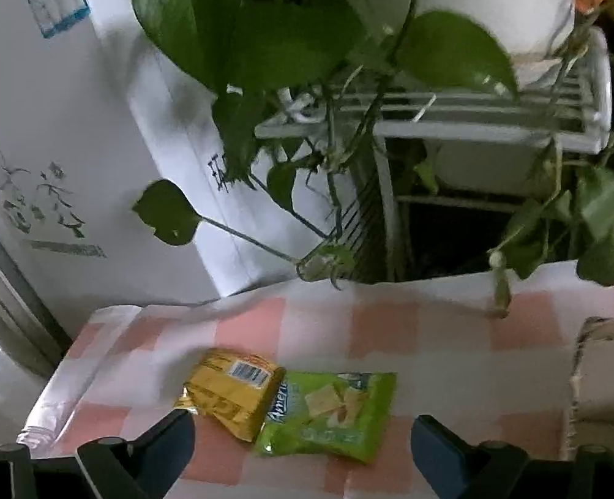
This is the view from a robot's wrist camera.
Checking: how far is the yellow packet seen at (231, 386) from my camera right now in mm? Seen from the camera, the yellow packet seen at (231, 386) lies at a depth of 307 mm.
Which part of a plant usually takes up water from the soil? The roots
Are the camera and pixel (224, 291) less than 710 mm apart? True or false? true
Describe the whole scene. Two small shiny packets, one golden yellow and one green, lie side by side on a cloth-covered table. Behind the table, a leafy green plant trails down in front of a metal rack and a pale, smooth surface. Dark gripper fingers show at the bottom of the view.
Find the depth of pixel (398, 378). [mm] The camera depth at pixel (398, 378) is 300 mm.
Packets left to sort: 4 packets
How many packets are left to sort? There are 4 packets left to sort.
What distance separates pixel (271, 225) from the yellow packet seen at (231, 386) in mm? From pixel (271, 225) to the yellow packet seen at (231, 386) it is 192 mm.
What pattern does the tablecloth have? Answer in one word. Checked
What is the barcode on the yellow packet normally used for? It is normally scanned to identify the product, such as at a shop checkout.
